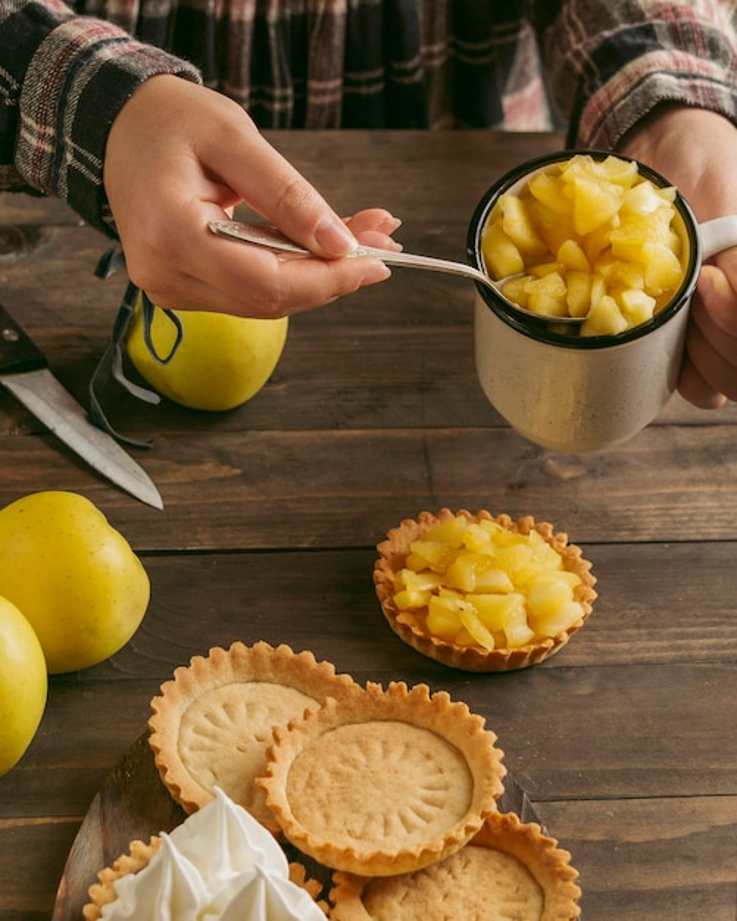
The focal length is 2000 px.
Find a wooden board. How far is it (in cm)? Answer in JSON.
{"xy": [158, 814], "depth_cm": 70.8}
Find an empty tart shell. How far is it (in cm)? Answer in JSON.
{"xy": [384, 780], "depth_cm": 69.8}
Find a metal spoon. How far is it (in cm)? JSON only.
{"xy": [386, 256], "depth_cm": 71.4}
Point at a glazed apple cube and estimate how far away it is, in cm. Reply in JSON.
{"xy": [477, 574], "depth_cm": 76.6}
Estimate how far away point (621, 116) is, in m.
0.90
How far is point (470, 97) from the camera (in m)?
1.07
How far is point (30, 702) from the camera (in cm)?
71.1
